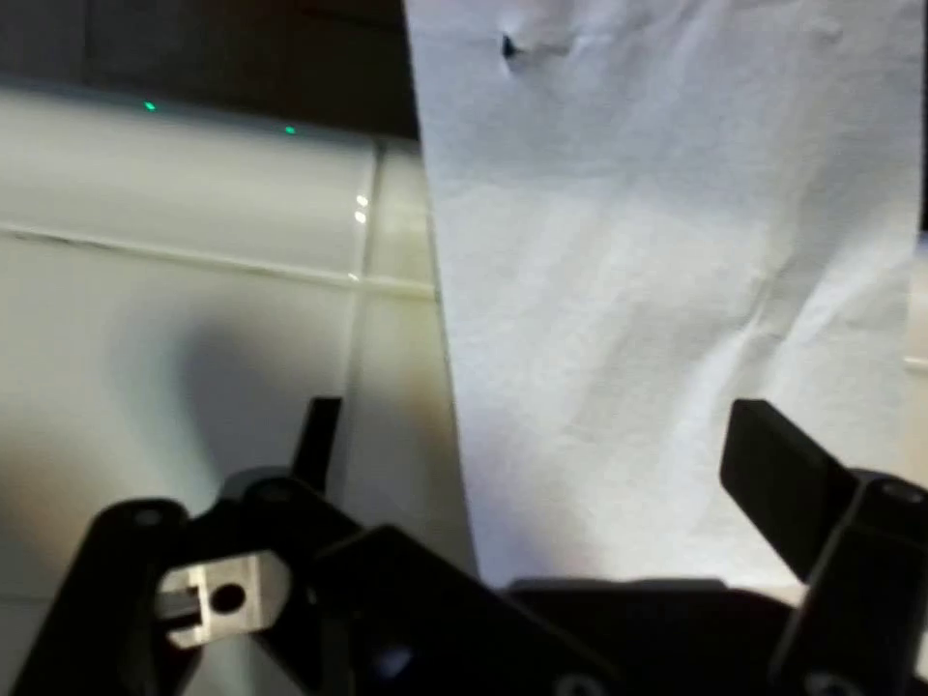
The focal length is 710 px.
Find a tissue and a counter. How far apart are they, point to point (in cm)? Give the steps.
Tissue: at (646, 290), depth ~ 27.8 cm
Counter: at (162, 271), depth ~ 26.1 cm
Offset in the image plane ~ 18.4 cm
Depth offset = 27.8 - 26.1 = 1.7 cm
Total distance = sqrt(offset in the image plane**2 + depth offset**2) = sqrt(18.4**2 + 1.7**2) = 18.5 cm
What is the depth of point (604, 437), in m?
0.296
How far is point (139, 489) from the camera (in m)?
0.285
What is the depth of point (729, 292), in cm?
28.1
